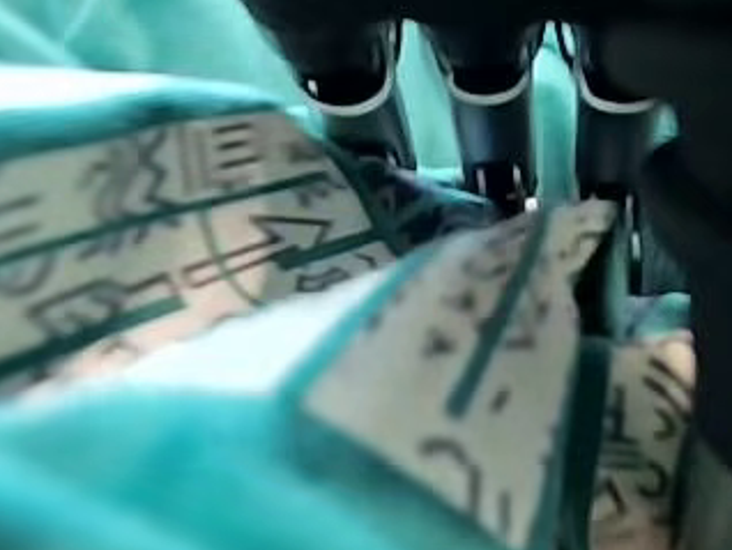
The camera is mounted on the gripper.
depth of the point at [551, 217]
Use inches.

about 3.7 inches

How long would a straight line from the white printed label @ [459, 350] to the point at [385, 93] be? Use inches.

about 2.1 inches

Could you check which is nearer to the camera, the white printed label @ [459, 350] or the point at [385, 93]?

the white printed label @ [459, 350]

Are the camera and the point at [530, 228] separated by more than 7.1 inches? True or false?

false

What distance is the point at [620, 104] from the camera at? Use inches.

about 4.6 inches

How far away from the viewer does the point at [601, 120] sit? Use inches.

about 4.7 inches

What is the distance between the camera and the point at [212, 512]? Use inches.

about 2.6 inches

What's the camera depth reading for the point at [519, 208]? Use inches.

about 5.2 inches

